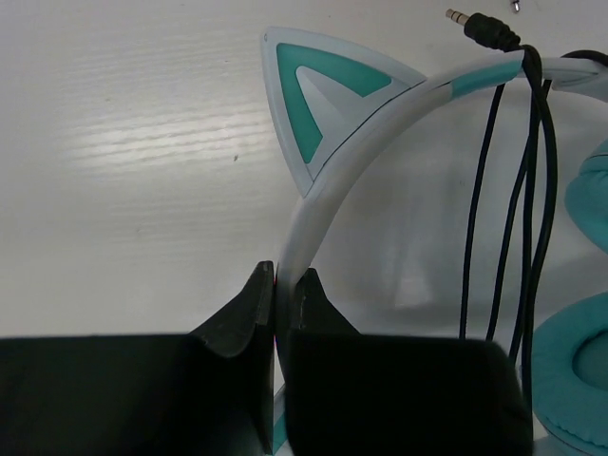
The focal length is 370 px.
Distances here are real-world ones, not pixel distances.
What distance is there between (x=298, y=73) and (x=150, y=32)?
0.120 metres

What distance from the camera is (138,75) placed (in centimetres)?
19.4

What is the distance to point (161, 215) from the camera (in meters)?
0.211

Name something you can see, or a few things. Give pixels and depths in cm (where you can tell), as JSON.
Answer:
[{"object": "black cable", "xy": [532, 144]}, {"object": "cat ear", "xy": [317, 91], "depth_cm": 11.5}, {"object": "headband", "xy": [328, 185], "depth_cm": 11.8}]

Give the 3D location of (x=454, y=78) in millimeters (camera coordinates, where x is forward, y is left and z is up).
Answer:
(113, -46, 47)

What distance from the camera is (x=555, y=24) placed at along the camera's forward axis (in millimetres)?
191

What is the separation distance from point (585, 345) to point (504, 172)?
9.7 cm

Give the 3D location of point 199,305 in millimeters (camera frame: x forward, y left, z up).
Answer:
(225, 63, -45)

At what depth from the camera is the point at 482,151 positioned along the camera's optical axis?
205 millimetres

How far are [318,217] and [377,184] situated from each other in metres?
0.098

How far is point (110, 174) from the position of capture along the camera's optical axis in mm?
205

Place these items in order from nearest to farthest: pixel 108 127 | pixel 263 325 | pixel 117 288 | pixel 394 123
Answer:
pixel 263 325 < pixel 394 123 < pixel 108 127 < pixel 117 288

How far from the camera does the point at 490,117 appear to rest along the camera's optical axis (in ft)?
0.657

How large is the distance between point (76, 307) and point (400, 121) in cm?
21.5

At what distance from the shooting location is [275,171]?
0.677 feet

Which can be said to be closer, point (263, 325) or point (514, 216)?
point (263, 325)

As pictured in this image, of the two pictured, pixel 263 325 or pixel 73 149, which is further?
pixel 73 149

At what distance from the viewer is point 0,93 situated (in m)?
0.194
